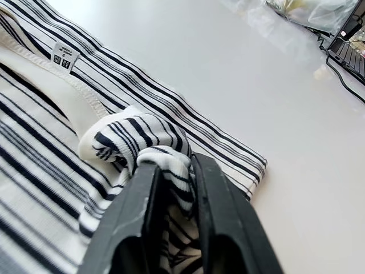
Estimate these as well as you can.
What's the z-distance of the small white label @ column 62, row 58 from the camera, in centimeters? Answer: 14.6 cm.
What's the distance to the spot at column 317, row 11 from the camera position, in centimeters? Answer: Maybe 51.2 cm.
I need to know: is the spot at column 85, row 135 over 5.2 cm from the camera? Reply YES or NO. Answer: YES
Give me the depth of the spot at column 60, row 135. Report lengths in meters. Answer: The depth is 0.107 m.
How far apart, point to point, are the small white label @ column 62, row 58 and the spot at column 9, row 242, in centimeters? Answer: Around 13.9 cm.
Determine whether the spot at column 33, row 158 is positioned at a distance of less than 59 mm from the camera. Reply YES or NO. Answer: NO
